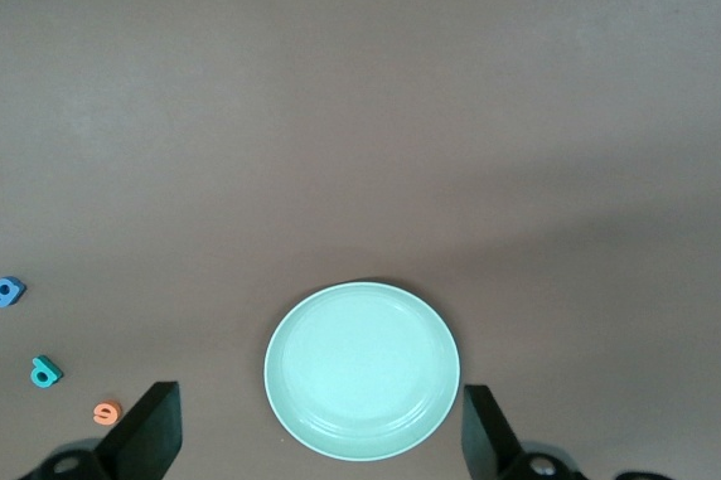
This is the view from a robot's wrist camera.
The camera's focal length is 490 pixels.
Quick one: depth of the blue plate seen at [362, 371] (cm)? In this image, the depth of the blue plate is roughly 51.7 centimetres.
Looking at the image, is the blue plate situated on the gripper's left or right? Compared with the jaws, the blue plate is off to the right.
